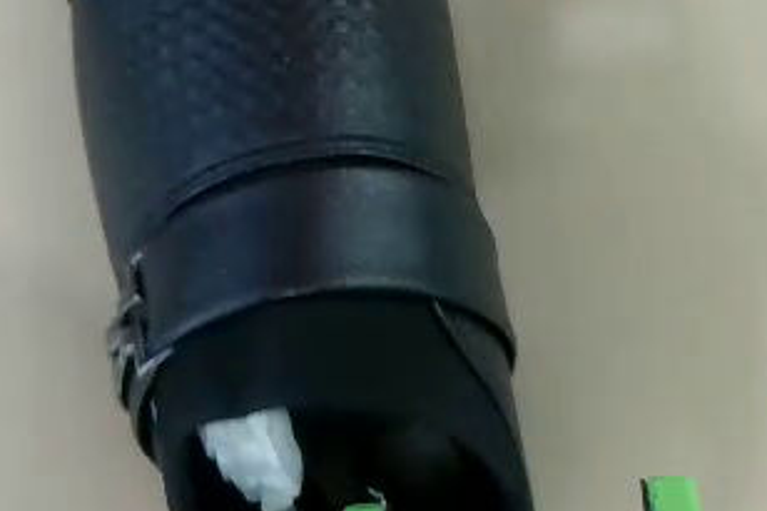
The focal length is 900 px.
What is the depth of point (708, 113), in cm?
23.3
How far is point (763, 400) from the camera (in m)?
0.26
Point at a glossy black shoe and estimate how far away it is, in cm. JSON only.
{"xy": [282, 165], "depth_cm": 14.8}
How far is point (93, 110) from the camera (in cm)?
17.1
